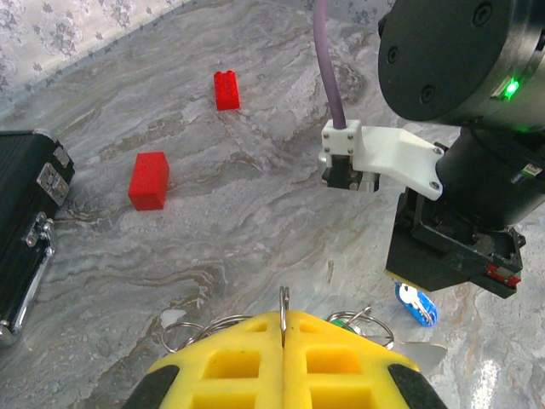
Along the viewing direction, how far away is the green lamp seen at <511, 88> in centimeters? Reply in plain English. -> About 10.5 cm from the camera.
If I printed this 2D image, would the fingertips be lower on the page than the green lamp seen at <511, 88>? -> Yes.
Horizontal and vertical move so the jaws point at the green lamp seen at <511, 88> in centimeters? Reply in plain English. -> That's 7.3 cm right and 6.0 cm up.
